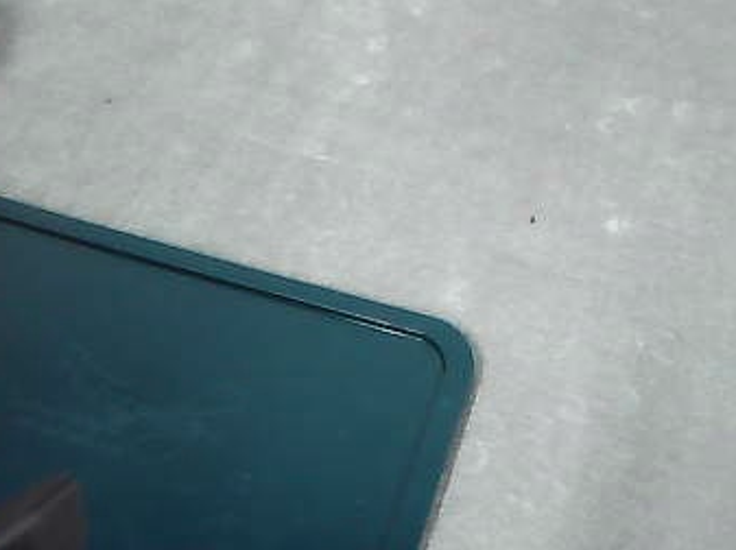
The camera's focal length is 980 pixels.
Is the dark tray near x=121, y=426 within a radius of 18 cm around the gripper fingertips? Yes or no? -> No.
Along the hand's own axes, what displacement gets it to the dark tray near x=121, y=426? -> Left by 13.3 cm / down by 13.4 cm / forward by 25.0 cm.
